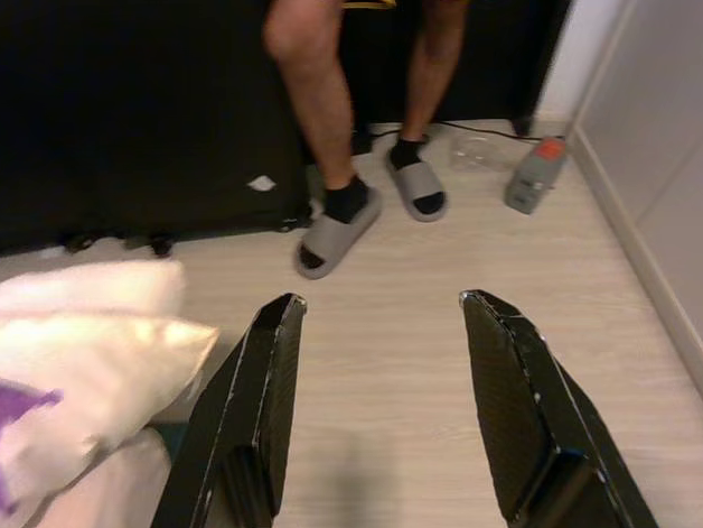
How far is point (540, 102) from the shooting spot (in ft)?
4.020

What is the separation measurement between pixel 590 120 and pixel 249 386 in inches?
51.36

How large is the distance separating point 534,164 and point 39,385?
102.5 cm

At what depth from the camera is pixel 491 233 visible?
3.637 ft

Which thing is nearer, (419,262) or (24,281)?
(24,281)

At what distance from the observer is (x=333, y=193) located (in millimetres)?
992

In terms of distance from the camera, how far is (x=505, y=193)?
3.900 feet

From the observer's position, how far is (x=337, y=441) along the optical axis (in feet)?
2.713

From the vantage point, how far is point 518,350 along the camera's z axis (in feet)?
0.266

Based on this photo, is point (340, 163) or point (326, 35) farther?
point (340, 163)

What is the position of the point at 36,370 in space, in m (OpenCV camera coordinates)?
(-0.253, 0.085, 0.377)

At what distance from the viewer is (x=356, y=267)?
41.56 inches

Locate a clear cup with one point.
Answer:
(470, 155)

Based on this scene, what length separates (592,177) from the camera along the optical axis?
1.168 m

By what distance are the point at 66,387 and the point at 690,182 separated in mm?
993

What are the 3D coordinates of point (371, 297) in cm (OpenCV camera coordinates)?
(4.0, 7.1, 100.0)

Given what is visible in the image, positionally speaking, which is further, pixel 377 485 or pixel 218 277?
pixel 218 277

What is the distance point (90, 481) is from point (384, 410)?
522 millimetres
